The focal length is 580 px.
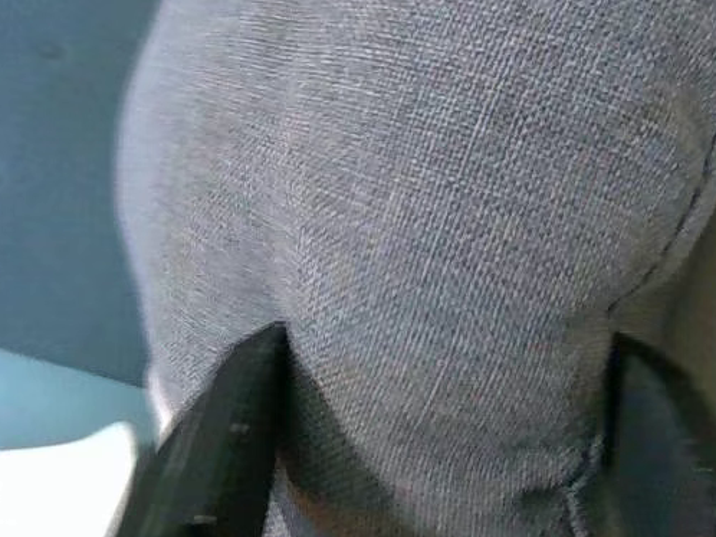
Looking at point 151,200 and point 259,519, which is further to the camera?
point 151,200

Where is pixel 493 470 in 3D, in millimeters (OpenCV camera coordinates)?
(20, 30, 86)

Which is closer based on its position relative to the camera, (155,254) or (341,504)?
(341,504)

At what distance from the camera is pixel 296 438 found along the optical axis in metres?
0.097

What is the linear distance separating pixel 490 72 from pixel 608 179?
21 mm

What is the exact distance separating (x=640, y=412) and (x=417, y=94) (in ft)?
0.185

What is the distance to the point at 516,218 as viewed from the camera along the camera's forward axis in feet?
0.248

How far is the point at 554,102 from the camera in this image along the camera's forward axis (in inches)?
2.95

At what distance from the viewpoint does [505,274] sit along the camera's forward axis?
7.7 cm

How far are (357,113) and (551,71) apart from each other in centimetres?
2.9

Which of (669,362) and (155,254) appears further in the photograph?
(155,254)

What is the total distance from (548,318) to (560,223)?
13 mm

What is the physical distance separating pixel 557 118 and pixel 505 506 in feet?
0.189

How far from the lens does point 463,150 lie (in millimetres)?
78

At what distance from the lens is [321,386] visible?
9.3cm

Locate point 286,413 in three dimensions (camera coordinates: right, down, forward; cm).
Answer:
(-1.2, 2.4, 9.8)

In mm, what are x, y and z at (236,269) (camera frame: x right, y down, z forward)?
(-24, 0, 117)

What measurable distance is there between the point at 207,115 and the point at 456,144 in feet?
0.232

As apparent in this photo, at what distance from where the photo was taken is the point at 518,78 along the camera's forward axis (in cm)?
7.6

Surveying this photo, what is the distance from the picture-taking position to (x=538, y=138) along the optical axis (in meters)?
0.075

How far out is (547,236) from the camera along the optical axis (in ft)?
0.248
